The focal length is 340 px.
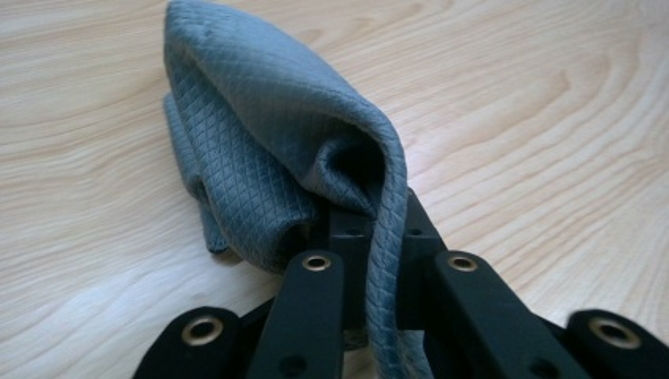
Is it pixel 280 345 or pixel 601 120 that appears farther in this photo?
pixel 601 120

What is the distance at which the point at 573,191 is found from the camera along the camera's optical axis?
0.170 metres

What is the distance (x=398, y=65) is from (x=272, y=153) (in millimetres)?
135

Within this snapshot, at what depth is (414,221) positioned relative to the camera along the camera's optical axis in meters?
0.087

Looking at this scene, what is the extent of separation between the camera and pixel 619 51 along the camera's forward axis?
0.822ft

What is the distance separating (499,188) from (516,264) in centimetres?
3.8

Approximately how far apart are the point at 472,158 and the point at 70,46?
8.31 inches

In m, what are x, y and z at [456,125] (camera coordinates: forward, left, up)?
(0.184, -0.066, 0.035)

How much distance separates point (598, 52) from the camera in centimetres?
24.5

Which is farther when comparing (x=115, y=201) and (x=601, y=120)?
(x=601, y=120)

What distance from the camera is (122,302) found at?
0.115m

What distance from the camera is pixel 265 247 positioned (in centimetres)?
9.2

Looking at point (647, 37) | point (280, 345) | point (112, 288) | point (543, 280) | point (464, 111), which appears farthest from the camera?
point (647, 37)

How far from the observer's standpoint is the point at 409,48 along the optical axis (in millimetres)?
214

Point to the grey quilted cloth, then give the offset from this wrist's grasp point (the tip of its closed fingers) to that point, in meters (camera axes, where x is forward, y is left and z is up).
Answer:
(269, 149), offset (-0.020, 0.028, 0.019)

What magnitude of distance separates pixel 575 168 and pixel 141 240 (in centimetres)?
20.8

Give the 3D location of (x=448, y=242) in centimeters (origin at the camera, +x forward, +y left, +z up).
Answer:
(14.7, -4.9, -2.2)

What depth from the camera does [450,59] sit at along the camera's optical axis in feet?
0.704
